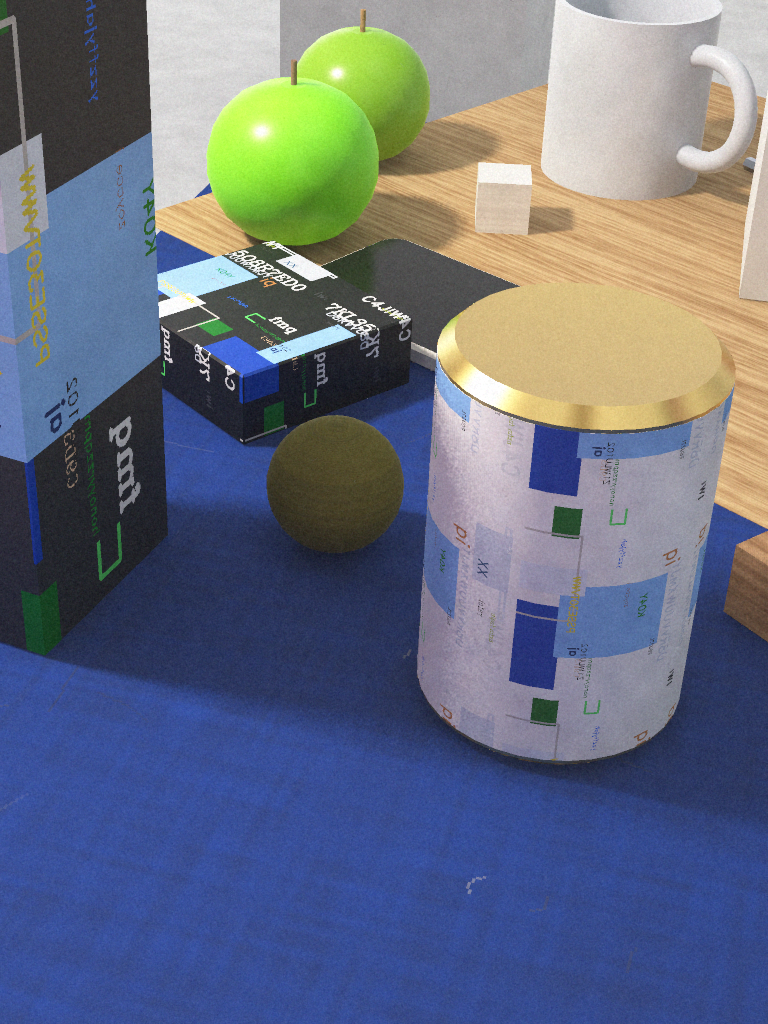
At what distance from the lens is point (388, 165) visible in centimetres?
79.5

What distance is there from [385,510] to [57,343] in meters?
0.118

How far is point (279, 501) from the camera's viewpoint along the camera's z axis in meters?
0.501

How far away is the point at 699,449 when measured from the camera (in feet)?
1.292

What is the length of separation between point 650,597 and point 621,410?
56 millimetres

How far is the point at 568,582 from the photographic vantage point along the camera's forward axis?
40.3 cm

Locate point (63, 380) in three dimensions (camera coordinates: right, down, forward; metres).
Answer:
(-0.086, -0.035, 0.441)

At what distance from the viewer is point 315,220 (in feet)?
2.239

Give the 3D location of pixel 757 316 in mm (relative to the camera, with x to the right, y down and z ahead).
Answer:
(152, -80, 672)

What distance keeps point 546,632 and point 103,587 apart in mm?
148

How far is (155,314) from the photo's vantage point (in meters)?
0.478

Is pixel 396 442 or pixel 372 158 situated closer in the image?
pixel 396 442

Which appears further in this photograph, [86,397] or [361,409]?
[361,409]

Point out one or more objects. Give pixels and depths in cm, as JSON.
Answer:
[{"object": "ball", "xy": [335, 484], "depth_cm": 49.2}, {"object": "box", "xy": [274, 340], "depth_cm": 57.9}]

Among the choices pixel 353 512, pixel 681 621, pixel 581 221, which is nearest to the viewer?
pixel 681 621

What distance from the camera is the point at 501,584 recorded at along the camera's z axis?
1.345 ft

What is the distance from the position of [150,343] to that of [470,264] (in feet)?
0.831

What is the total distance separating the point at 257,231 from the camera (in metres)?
0.692
